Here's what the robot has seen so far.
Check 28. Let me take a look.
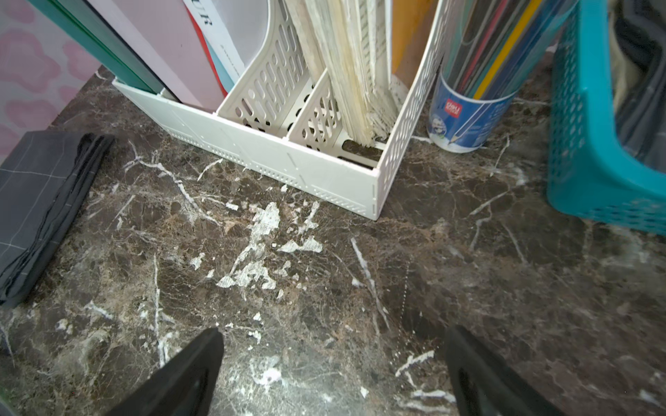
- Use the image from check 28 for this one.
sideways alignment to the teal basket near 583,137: right by 15.5 centimetres
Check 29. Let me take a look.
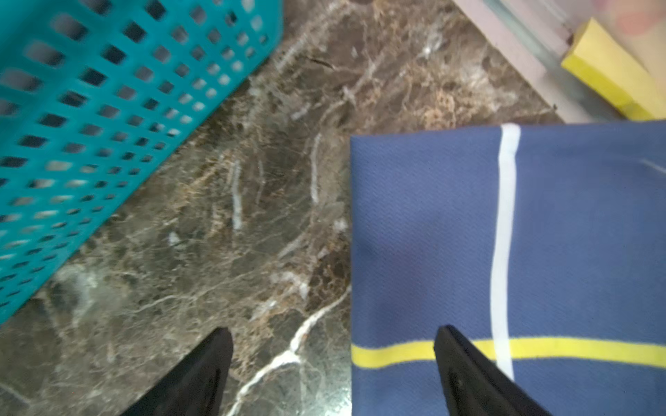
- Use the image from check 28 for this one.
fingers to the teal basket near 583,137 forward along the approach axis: 8.5 centimetres
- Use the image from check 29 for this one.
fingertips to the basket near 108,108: left by 9.5 centimetres, up by 8.0 centimetres and forward by 4.2 centimetres
